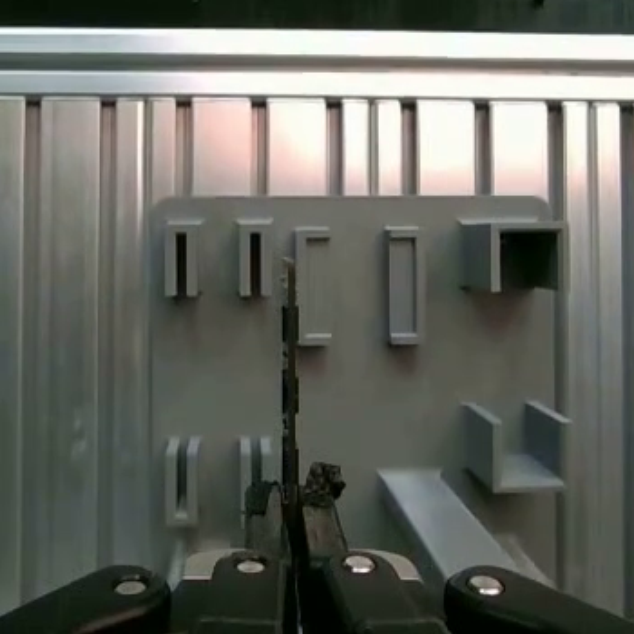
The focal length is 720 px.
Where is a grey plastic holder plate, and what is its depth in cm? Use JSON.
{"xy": [408, 343], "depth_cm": 35.8}
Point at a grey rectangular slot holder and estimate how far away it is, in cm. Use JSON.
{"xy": [403, 240], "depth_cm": 36.3}
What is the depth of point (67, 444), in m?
0.370
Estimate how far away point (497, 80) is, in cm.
38.2
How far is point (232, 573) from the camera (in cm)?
10.8
